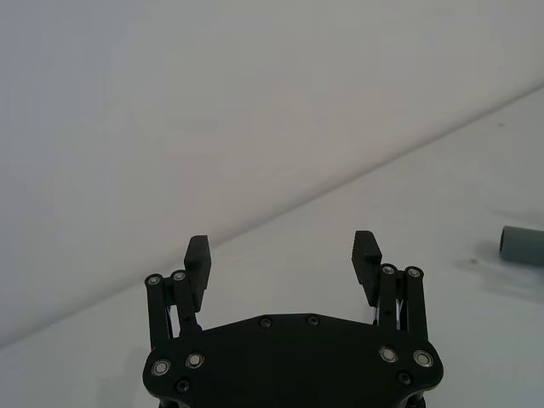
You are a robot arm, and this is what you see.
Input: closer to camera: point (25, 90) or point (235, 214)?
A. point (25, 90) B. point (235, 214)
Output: A.
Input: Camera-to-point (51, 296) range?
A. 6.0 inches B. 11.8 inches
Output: B.
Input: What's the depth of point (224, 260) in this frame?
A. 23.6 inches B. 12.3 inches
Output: B.
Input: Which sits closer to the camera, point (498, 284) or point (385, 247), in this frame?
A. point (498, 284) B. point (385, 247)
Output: A.
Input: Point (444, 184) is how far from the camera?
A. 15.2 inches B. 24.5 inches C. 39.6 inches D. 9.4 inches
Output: A.
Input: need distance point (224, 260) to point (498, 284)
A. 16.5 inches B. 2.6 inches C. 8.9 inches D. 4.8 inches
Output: C.
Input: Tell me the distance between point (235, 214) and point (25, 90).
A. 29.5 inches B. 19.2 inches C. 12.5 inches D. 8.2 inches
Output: D.
